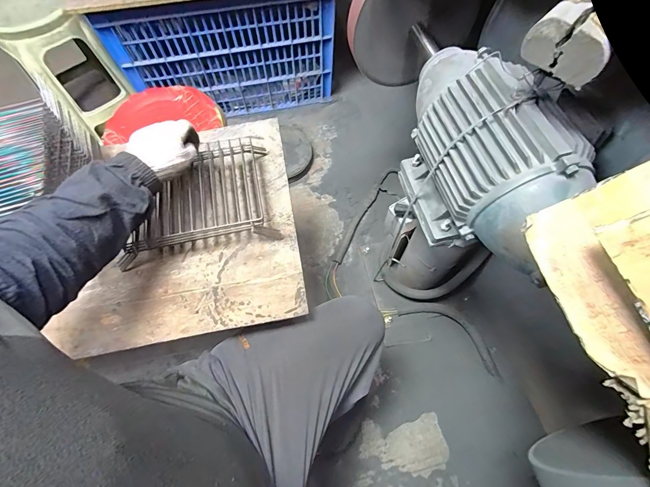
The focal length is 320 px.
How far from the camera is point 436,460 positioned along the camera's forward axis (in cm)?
85.4

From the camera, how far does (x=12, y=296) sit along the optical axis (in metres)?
0.321

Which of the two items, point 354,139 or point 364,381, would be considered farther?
point 354,139

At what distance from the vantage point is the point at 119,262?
57.7cm

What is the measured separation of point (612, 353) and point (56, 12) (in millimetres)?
1565

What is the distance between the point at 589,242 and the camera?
0.999ft

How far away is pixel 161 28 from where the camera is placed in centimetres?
108.1

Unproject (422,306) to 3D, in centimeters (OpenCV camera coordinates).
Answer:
(30.7, 19.8, 99.1)

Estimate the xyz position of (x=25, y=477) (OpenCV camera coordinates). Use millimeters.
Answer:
(-179, 140, 189)

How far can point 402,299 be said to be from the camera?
1.012m

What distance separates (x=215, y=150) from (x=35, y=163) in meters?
0.296

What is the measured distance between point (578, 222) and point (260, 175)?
1.738 feet

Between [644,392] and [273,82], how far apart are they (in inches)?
56.91

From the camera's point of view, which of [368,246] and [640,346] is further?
[368,246]

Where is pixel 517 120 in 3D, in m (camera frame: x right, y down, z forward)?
(0.278, -0.178, 0.456)

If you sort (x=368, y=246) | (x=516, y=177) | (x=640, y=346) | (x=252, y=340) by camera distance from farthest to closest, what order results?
(x=368, y=246)
(x=252, y=340)
(x=516, y=177)
(x=640, y=346)

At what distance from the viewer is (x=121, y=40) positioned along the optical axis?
109.9cm

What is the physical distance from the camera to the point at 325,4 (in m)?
1.121

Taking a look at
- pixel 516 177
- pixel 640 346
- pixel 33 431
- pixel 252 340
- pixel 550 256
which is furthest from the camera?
pixel 252 340

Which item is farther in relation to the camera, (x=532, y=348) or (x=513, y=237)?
(x=532, y=348)

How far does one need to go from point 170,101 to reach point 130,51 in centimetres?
41.6

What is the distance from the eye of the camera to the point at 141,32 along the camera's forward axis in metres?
1.092

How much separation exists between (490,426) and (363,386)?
0.503m
